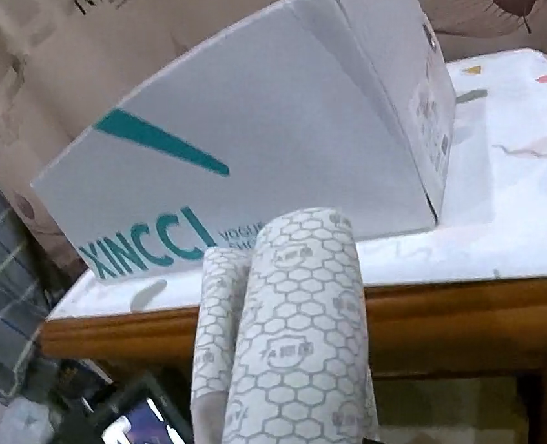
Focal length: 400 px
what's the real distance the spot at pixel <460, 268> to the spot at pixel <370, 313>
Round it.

~4 cm

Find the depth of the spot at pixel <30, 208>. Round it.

~83 cm

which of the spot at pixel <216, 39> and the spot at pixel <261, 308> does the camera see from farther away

the spot at pixel <216, 39>

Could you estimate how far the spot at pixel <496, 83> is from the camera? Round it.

~30 cm

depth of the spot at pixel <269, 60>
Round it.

~15 cm

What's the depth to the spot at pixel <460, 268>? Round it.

~13 cm

